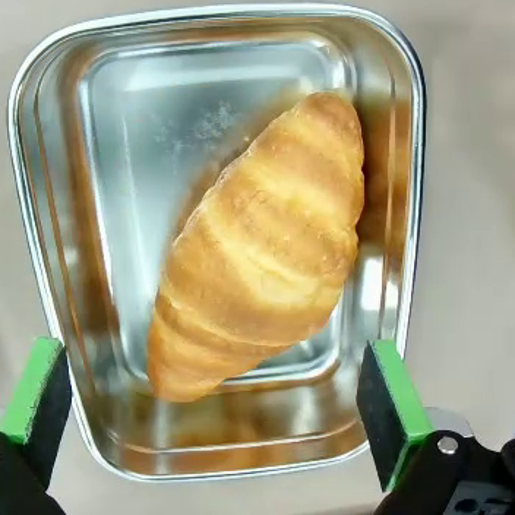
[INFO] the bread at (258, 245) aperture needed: 2.5 inches
